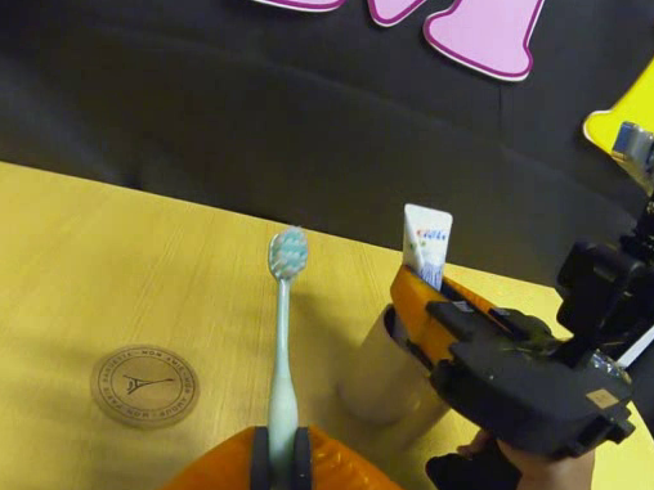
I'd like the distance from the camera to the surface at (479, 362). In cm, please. 19.9 centimetres
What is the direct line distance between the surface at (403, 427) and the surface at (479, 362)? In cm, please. 18.1 centimetres
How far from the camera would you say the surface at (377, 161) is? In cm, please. 52.2 centimetres
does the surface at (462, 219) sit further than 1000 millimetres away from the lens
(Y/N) N
